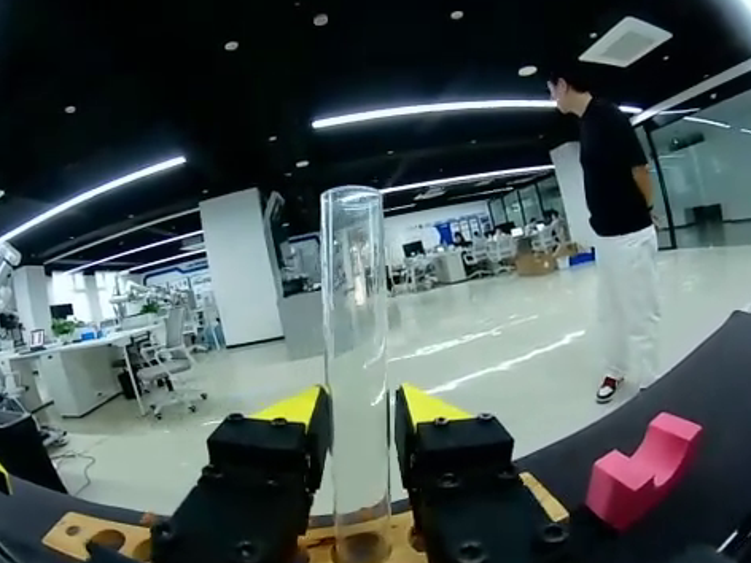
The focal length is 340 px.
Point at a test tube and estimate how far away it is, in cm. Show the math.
Position in the image: (354, 282)
Endpoints: (326, 379), (385, 377)
Apparent span = sqrt((385 - 326)**2 + (379 - 377)**2) = 59 px
Actual span ~ 2.0 cm
Distance = focal length * actual span / apparent span = 340 * 2.0 / 59 = 11.5 cm
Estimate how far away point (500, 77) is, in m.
3.25
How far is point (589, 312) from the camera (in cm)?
282.0
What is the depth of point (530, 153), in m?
5.34
